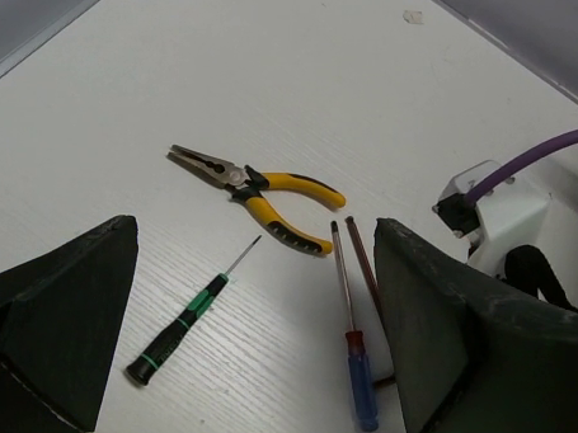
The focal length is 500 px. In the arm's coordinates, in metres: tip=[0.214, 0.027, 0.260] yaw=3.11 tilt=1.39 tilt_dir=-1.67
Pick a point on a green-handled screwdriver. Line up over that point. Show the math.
Green-handled screwdriver: at (158, 352)
Spot straight below the gripper: (146, 349)
Offset right in the image ≈ 0.008 m
Offset up in the image ≈ -0.002 m
Image right, in the arm's axes = (cos(yaw), sin(yaw)) = (cos(3.11), sin(3.11)) = (-1.000, 0.032)
Image up, in the arm's axes = (-sin(yaw), cos(yaw)) = (-0.032, -1.000)
Move = offset right * image right + offset up * image up = 0.008 * (-1.000, 0.032) + (-0.002) * (-0.032, -1.000) = (-0.008, 0.002) m
Target = tip + move = (0.214, 0.027) + (-0.008, 0.002) = (0.206, 0.029) m
Distance to move = sqrt((-0.008)^2 + 0.002^2) = 0.008 m
Lined up already (within 0.02 m)? 0.008 < 0.02, so yes
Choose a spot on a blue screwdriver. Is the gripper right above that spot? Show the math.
Blue screwdriver: at (358, 358)
Spot straight below the gripper: (146, 349)
Offset right in the image ≈ 0.165 m
Offset up in the image ≈ 0.002 m
Image right, in the arm's axes = (cos(yaw), sin(yaw)) = (cos(3.11), sin(3.11)) = (-1.000, 0.032)
Image up, in the arm's axes = (-sin(yaw), cos(yaw)) = (-0.032, -1.000)
Move = offset right * image right + offset up * image up = 0.165 * (-1.000, 0.032) + 0.002 * (-0.032, -1.000) = (-0.165, 0.003) m
Target = tip + move = (0.214, 0.027) + (-0.165, 0.003) = (0.049, 0.030) m
Distance to move = sqrt((-0.165)^2 + 0.003^2) = 0.165 m
Lined up (within 0.02 m)? 0.165 >= 0.02, so no
